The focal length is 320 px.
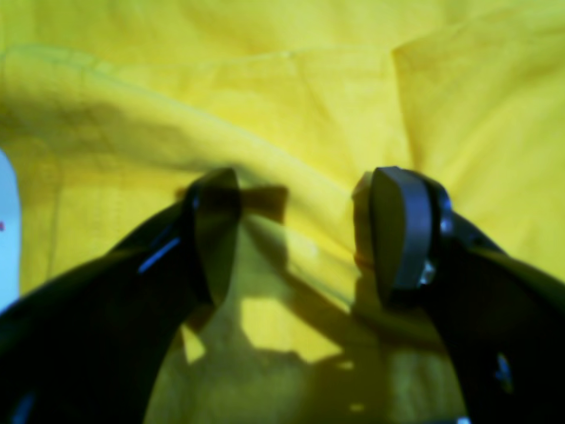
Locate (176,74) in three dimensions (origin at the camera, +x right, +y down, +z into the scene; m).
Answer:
(-0.038, -0.050, 0.120)

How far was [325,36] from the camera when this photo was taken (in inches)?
4.70

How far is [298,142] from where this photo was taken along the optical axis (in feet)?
0.377

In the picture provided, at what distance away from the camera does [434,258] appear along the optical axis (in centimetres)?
7.7

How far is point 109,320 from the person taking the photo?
0.214 feet

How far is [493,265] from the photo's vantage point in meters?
0.063

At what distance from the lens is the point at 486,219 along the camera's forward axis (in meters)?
0.108

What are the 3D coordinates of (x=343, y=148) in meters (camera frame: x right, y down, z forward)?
(0.022, -0.023, 0.113)

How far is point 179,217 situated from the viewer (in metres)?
0.085

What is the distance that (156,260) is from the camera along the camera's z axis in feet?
0.252

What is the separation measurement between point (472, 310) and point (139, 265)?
0.075m

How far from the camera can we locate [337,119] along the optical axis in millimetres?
114

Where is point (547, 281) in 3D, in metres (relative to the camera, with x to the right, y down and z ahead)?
(0.051, 0.013, 0.056)
